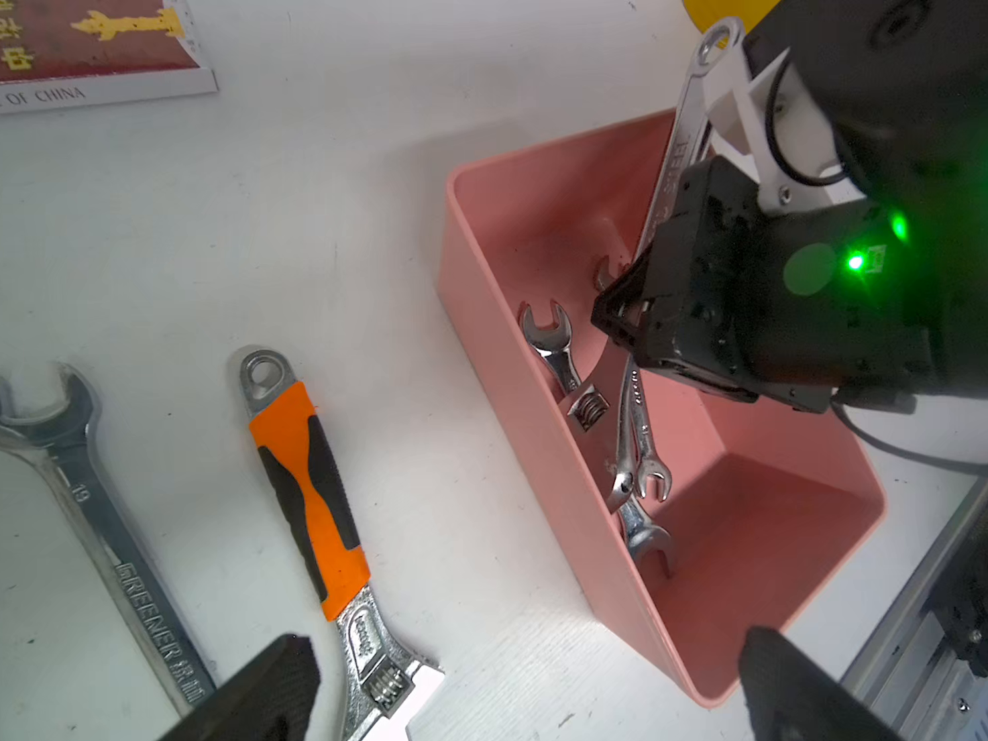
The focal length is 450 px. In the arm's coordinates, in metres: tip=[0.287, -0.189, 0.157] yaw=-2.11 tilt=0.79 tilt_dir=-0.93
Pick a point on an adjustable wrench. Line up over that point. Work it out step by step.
Adjustable wrench: pixel (394, 680)
Where the gripper would land: (429, 574)
Gap right in the picture ~ -0.015 m
Gap up in the picture ~ -0.041 m
Picture right, in the arm's axes = (cos(yaw), sin(yaw)) = (cos(-2.11), sin(-2.11)) = (-0.513, -0.858)
Picture up, in the arm's axes = (-sin(yaw), cos(yaw)) = (0.858, -0.513)
Move = gap right * picture right + gap up * picture up = -0.015 * (-0.513, -0.858) + (-0.041) * (0.858, -0.513) = (-0.027, 0.034) m
Goal = tip + move = (0.287, -0.189) + (-0.027, 0.034) = (0.260, -0.155) m
Distance to move = sqrt((-0.027)**2 + 0.034**2) = 0.043 m
Lined up already (within 0.02 m)? 0.043 >= 0.02, so no
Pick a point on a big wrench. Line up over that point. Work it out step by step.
Big wrench: pixel (49, 442)
Where the gripper would land: (429, 574)
Gap right in the picture ~ -0.155 m
Gap up in the picture ~ 0.055 m
Picture right, in the arm's axes = (cos(yaw), sin(yaw)) = (cos(-2.11), sin(-2.11)) = (-0.513, -0.858)
Picture up, in the arm's axes = (-sin(yaw), cos(yaw)) = (0.858, -0.513)
Move = gap right * picture right + gap up * picture up = -0.155 * (-0.513, -0.858) + 0.055 * (0.858, -0.513) = (0.127, 0.105) m
Goal = tip + move = (0.287, -0.189) + (0.127, 0.105) = (0.414, -0.084) m
Distance to move = sqrt(0.127**2 + 0.105**2) = 0.165 m
Lined up already (within 0.02 m)? 0.165 >= 0.02, so no
